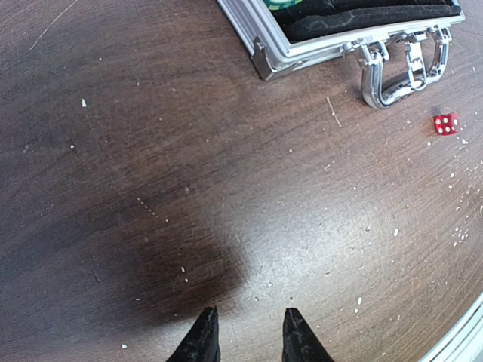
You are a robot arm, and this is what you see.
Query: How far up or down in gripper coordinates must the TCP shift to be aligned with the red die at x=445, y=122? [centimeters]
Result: Up: 7.1 cm.
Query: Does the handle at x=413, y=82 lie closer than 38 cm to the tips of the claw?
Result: Yes.
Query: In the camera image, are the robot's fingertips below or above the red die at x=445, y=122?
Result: Below.
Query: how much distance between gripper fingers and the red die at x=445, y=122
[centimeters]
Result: 18.7 cm.
